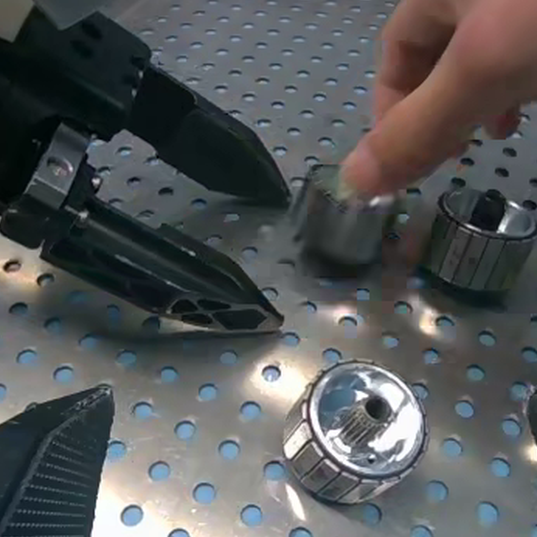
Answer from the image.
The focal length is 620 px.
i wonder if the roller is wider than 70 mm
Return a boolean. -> false
